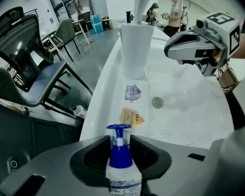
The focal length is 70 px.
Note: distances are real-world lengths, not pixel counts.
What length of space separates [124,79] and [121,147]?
0.14 meters

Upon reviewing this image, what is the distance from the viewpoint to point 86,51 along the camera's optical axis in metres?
1.41

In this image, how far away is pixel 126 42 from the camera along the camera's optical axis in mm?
99

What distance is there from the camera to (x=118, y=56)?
18.0 centimetres

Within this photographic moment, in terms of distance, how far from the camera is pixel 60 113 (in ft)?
2.14

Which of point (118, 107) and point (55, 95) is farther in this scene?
point (55, 95)

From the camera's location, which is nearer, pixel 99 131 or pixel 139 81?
pixel 99 131

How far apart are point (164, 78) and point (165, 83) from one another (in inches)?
1.19

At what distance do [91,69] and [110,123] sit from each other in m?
1.13

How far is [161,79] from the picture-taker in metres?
0.32

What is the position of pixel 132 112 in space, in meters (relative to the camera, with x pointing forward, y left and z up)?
(0.131, -0.020, -0.029)

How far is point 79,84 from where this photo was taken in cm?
85.0

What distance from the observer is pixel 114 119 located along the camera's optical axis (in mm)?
123

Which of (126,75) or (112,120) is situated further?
(126,75)

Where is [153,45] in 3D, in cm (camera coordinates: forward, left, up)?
(26.3, -14.6, 24.2)

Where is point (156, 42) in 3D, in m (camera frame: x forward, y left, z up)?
(0.268, -0.167, 0.271)

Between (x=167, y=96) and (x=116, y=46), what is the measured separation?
302 millimetres

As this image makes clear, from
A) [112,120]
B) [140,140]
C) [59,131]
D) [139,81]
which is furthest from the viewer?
[59,131]

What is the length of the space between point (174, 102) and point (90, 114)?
0.34 m

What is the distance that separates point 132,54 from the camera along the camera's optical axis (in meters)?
0.11

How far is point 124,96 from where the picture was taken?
0.15 meters

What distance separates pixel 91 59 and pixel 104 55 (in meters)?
0.28

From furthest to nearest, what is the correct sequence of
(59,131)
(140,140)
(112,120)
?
(59,131)
(112,120)
(140,140)
